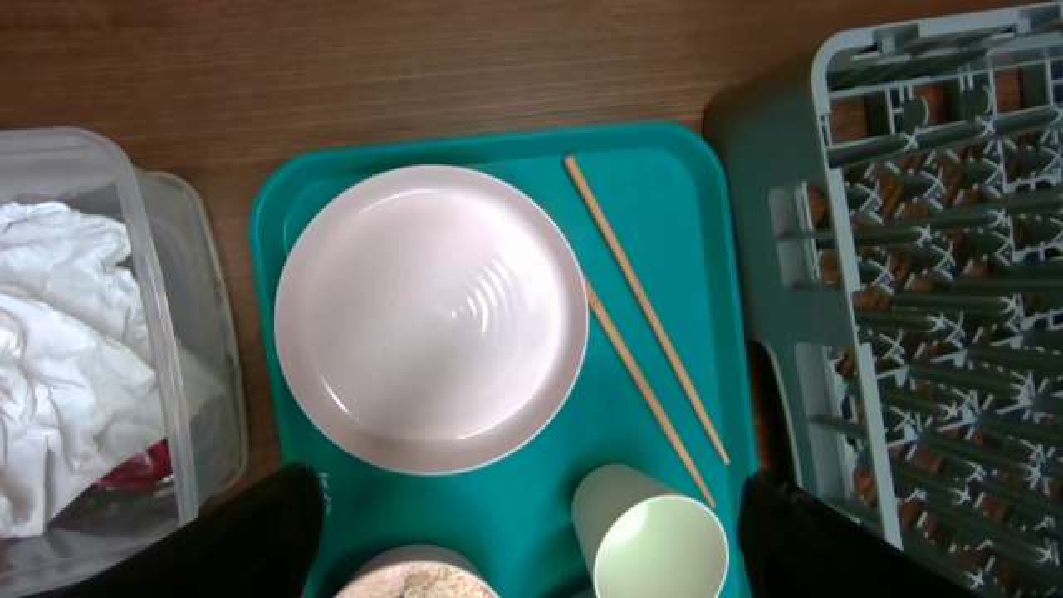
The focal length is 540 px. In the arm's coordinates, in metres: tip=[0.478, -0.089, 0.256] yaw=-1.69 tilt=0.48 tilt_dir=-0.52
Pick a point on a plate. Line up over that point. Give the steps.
Plate: pixel (429, 314)
Spot straight below the gripper: (452, 348)
Offset right in the image ~ -0.015 m
Offset up in the image ~ 0.021 m
Image right, in the arm's axes = (cos(yaw), sin(yaw)) = (cos(-1.69), sin(-1.69)) = (-0.119, -0.993)
Image up, in the arm's axes = (-sin(yaw), cos(yaw)) = (0.993, -0.119)
Move = offset right * image right + offset up * image up = -0.015 * (-0.119, -0.993) + 0.021 * (0.993, -0.119) = (0.023, 0.012) m
Target = tip + move = (0.478, -0.089) + (0.023, 0.012) = (0.501, -0.077) m
Length of the move = sqrt(0.023**2 + 0.012**2) = 0.026 m
Lined up to begin with (within 0.02 m)? 0.026 >= 0.02, so no
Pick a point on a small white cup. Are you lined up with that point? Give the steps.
Small white cup: pixel (651, 534)
Spot straight below the gripper: (452, 348)
Offset right in the image ~ 0.109 m
Offset up in the image ~ -0.100 m
Image right, in the arm's axes = (cos(yaw), sin(yaw)) = (cos(-1.69), sin(-1.69)) = (-0.119, -0.993)
Image up, in the arm's axes = (-sin(yaw), cos(yaw)) = (0.993, -0.119)
Move = offset right * image right + offset up * image up = 0.109 * (-0.119, -0.993) + (-0.100) * (0.993, -0.119) = (-0.112, -0.096) m
Target = tip + move = (0.478, -0.089) + (-0.112, -0.096) = (0.366, -0.185) m
Length of the move = sqrt((-0.112)**2 + (-0.096)**2) = 0.148 m
Lined up (within 0.02 m)? 0.148 >= 0.02, so no
